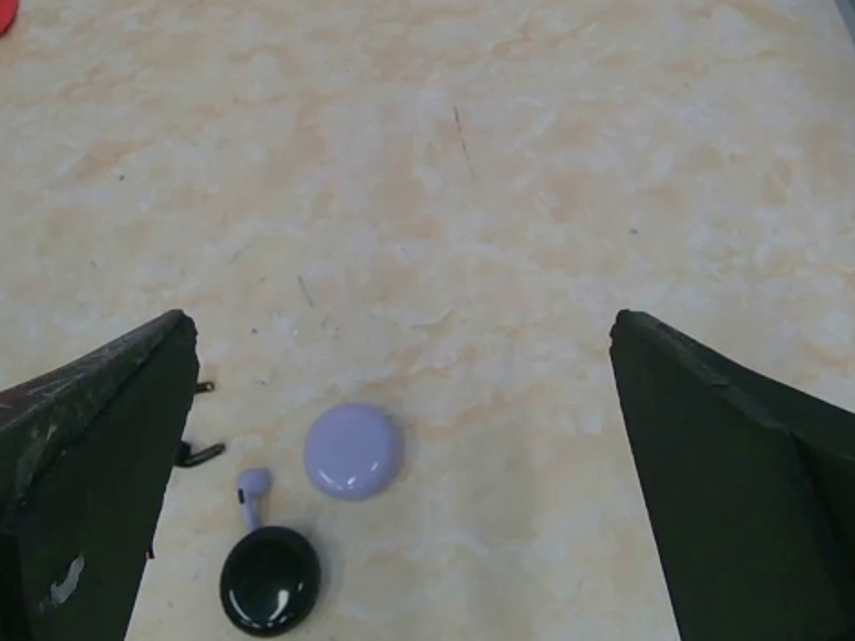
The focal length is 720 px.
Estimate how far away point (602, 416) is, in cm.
37.6
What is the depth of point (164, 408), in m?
0.13
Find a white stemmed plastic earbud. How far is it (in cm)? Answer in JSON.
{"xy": [254, 481], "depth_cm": 37.6}
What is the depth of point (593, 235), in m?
0.43
